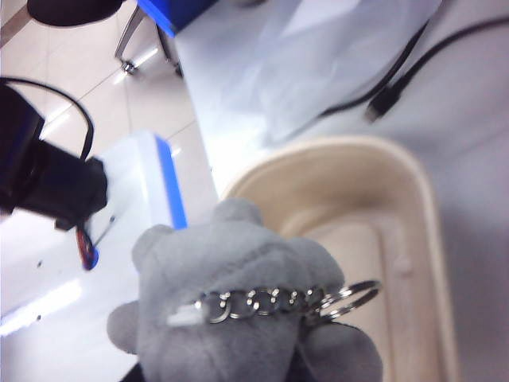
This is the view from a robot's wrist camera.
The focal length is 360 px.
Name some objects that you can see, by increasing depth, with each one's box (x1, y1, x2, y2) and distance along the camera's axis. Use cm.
1. beige plastic container: [224, 137, 460, 382]; 20.4 cm
2. black usb cable: [366, 16, 509, 121]; 22.2 cm
3. clear plastic bag: [216, 0, 441, 140]; 23.2 cm

